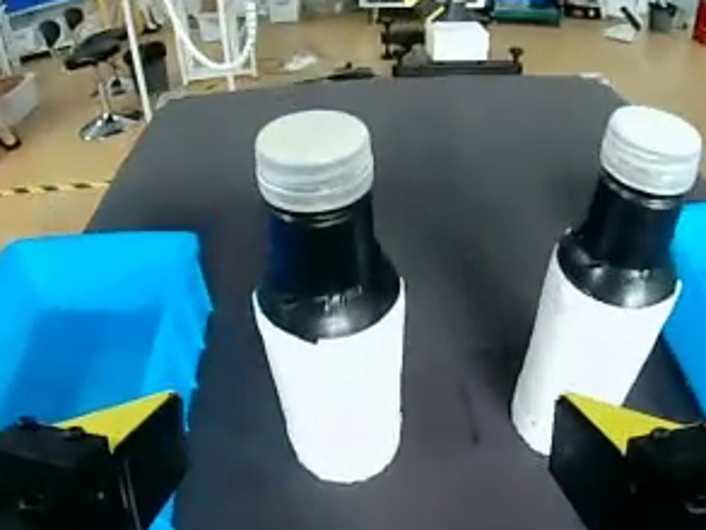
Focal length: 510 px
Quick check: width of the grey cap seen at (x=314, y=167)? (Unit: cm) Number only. 3.8
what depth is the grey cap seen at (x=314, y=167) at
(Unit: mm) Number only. 156
